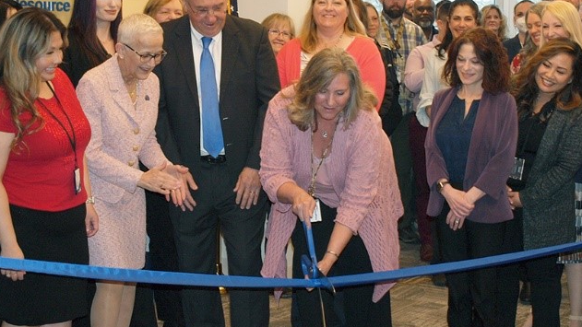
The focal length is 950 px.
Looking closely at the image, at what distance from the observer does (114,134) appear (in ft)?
13.1

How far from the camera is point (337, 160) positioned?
4.02 m

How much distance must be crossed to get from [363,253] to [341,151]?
0.48 meters

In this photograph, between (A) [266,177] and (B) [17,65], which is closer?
(B) [17,65]

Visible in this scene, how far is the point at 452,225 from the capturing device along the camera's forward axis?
4149mm

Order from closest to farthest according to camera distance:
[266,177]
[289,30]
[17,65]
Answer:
1. [17,65]
2. [266,177]
3. [289,30]

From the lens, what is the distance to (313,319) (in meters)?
4.10

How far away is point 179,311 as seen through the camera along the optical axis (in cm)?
504

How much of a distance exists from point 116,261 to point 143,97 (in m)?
0.71

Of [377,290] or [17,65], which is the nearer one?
[17,65]

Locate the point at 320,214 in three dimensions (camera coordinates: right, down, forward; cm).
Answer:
(12, 21, 402)

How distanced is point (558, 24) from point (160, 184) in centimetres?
234

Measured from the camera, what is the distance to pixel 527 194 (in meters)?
4.43

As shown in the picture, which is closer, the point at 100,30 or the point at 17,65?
the point at 17,65

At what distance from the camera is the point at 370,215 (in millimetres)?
4115

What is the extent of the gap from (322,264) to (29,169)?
119 centimetres

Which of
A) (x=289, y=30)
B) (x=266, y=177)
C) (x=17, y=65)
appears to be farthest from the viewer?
(x=289, y=30)

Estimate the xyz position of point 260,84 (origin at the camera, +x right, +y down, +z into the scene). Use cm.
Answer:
(-14, -36, 438)

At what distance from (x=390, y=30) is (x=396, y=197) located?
346 centimetres

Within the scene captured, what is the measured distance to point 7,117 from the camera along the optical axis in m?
3.38

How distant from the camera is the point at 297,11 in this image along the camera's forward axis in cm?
719

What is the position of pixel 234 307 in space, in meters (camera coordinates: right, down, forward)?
(-0.26, 0.65, 4.33)

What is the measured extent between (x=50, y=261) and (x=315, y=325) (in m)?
1.18
